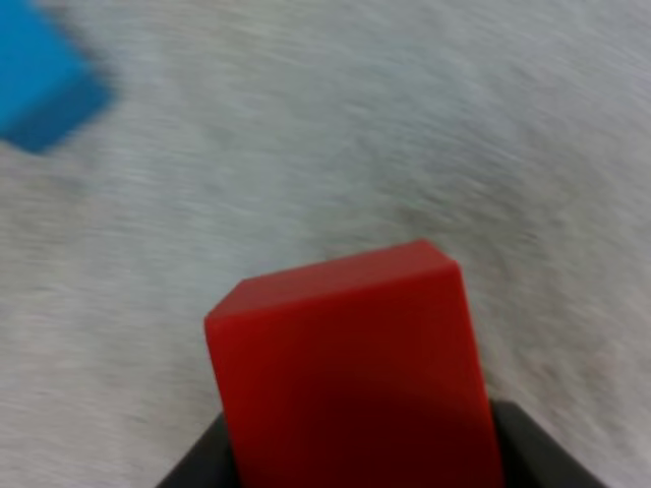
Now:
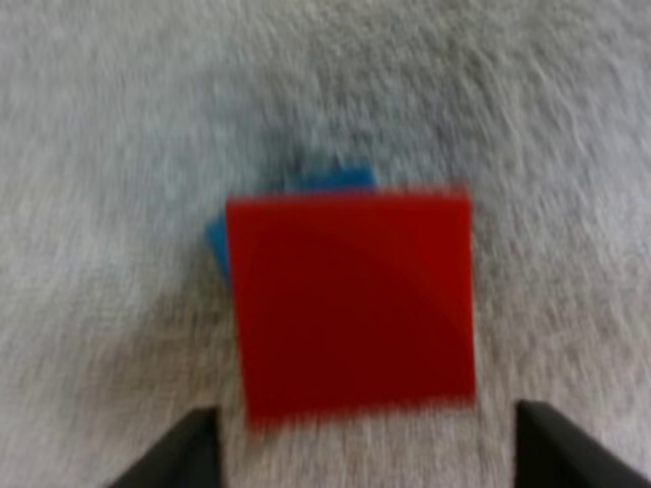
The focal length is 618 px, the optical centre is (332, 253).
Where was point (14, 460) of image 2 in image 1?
out of view
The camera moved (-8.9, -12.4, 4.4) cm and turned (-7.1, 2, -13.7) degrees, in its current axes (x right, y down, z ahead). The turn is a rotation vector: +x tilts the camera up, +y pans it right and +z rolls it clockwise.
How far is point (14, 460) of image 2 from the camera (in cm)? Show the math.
Same point in image 1: out of view, so can't triangulate
Estimated depth: about 15.4 cm
